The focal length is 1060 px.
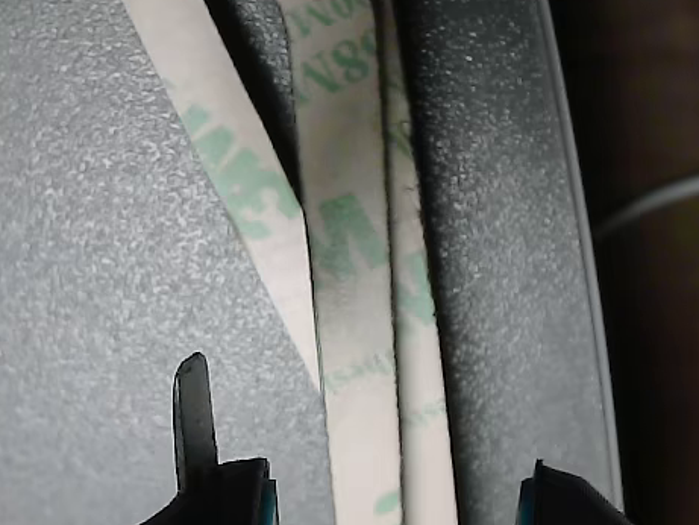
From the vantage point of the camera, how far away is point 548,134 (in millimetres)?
156

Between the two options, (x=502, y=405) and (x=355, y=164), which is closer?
(x=355, y=164)

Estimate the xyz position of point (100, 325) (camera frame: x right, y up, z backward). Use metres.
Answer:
(-0.042, -0.011, -0.174)

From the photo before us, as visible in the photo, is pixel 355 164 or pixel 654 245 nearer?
pixel 355 164

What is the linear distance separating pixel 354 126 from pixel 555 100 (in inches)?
1.54

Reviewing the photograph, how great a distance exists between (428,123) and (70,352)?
0.242 feet

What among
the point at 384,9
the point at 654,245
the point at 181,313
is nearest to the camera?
the point at 384,9

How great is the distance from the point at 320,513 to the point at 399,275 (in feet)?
0.226

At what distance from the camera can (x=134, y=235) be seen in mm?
165

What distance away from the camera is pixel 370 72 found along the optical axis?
12.7cm

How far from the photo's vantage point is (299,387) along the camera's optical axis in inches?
7.08

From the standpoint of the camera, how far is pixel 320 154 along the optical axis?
5.17 inches

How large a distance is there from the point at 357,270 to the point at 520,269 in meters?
0.039

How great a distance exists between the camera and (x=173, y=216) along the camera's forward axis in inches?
6.44

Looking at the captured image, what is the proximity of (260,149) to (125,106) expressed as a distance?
22 mm

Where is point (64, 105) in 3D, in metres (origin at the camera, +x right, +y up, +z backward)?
(-0.044, 0.024, -0.154)

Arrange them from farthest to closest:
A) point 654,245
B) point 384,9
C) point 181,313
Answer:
1. point 654,245
2. point 181,313
3. point 384,9

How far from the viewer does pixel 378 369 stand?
0.482ft

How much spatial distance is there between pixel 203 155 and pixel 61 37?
0.029m

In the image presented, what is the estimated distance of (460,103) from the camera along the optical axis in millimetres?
154

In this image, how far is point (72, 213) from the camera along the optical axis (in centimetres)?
16.3

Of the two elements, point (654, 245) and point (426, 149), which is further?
point (654, 245)

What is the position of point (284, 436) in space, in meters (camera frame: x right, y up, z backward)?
(-0.012, -0.031, -0.186)
